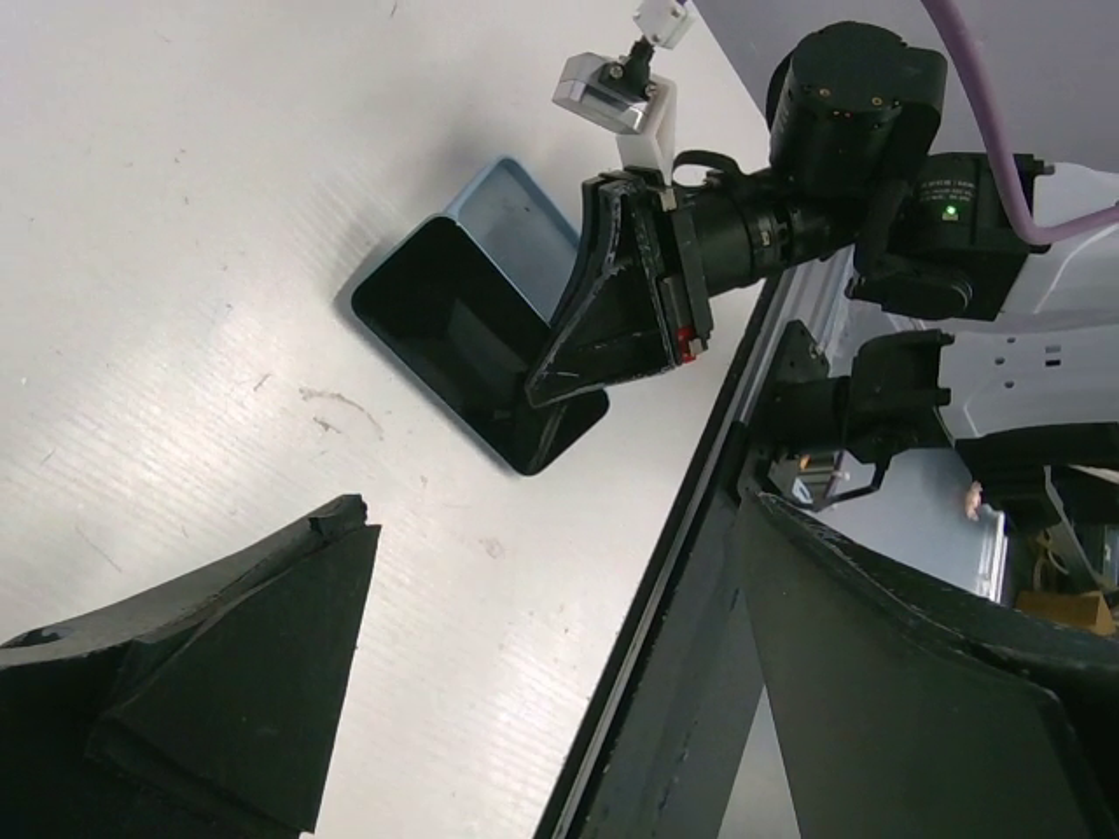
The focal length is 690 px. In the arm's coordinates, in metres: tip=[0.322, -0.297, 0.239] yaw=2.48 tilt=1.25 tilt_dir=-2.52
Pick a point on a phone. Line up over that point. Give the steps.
Phone: at (437, 301)
Going straight down, the gripper lands at: (249, 559)
Error right in the image ≈ 0.075 m
Error up in the image ≈ 0.142 m
Image right, in the arm's axes = (cos(yaw), sin(yaw)) = (cos(2.48), sin(2.48)) = (-0.789, 0.614)
Image up, in the arm's axes = (-sin(yaw), cos(yaw)) = (-0.614, -0.789)
Move = error right × image right + error up × image up = 0.075 × (-0.789, 0.614) + 0.142 × (-0.614, -0.789) = (-0.146, -0.066) m
Goal = tip + move = (0.322, -0.297) + (-0.146, -0.066) = (0.176, -0.363) m
Length of the move = √((-0.146)² + (-0.066)²) = 0.160 m
Already lined up (within 0.02 m)? 0.160 ≥ 0.02, so no
